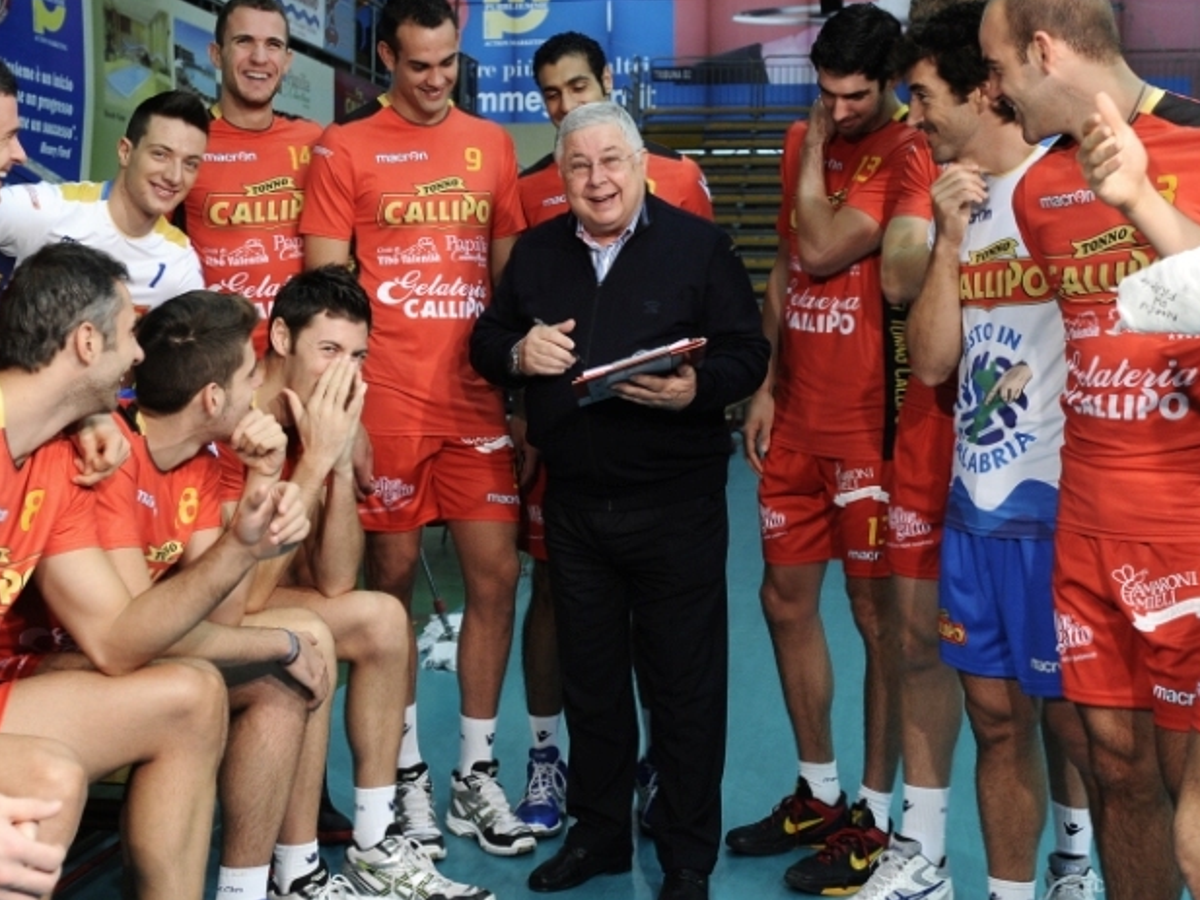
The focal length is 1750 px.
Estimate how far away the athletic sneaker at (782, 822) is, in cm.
419.6
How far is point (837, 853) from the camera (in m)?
3.838
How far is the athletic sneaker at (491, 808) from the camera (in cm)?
388.3
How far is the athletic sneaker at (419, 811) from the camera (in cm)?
414.2
